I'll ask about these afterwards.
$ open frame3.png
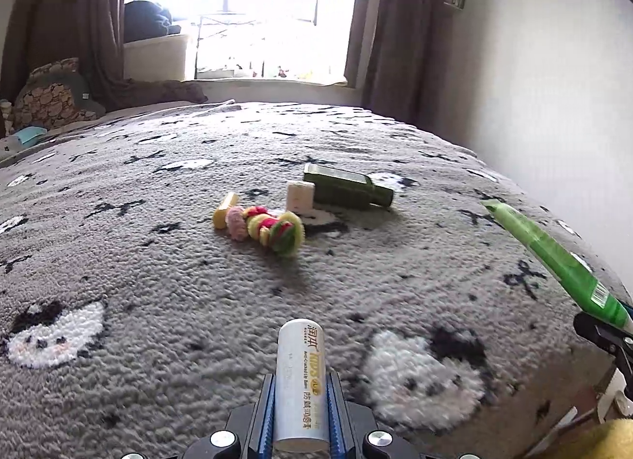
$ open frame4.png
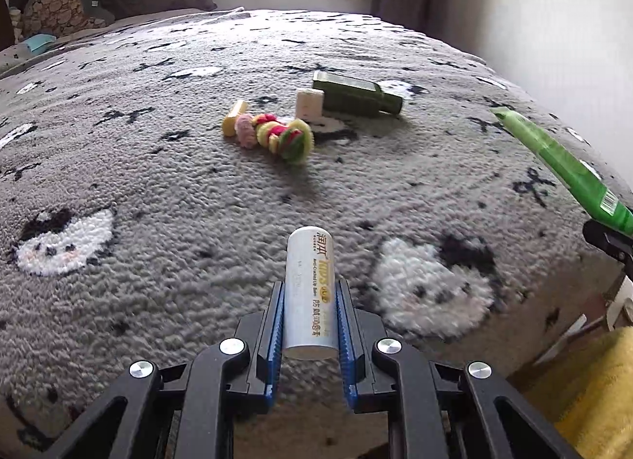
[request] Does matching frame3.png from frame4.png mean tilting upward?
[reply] yes
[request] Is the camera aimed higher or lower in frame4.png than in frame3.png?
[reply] lower
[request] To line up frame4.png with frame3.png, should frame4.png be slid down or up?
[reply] down
